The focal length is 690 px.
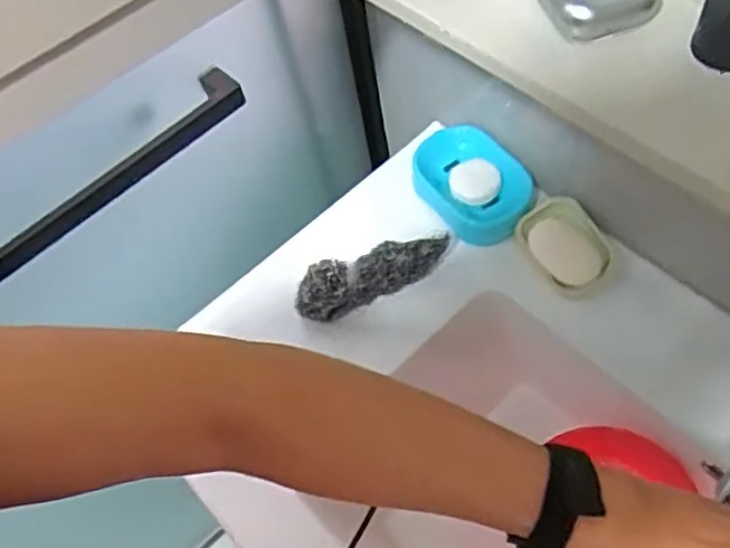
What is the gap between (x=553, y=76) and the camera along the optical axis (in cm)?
47.7

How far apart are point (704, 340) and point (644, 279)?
0.269 feet

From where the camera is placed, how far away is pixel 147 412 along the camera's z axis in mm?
315

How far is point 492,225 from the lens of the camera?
76.9 cm

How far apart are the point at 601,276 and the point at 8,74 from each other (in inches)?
22.19

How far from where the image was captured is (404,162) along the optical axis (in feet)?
2.73

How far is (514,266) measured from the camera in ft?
2.43

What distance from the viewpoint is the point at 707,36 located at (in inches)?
17.40

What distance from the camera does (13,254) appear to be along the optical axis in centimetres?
67.8

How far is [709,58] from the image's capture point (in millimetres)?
446

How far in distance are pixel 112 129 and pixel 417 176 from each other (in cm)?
34.5

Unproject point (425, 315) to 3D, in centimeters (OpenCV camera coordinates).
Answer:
(6.5, 4.5, 74.7)

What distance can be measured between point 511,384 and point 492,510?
15.21 inches

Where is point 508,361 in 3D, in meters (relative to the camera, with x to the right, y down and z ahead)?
(0.155, 0.095, 0.749)

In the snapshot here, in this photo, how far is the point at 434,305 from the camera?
2.468 ft

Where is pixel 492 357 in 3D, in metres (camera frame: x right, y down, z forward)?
(0.139, 0.091, 0.752)

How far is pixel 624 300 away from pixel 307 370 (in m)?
0.45

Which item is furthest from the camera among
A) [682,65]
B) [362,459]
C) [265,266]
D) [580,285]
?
[265,266]

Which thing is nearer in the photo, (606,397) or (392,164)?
(606,397)

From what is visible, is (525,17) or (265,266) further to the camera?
(265,266)

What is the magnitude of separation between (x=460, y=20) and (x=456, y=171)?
302 millimetres

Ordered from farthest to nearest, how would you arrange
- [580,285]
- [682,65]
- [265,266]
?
1. [265,266]
2. [580,285]
3. [682,65]

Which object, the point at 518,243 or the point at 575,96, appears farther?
the point at 518,243
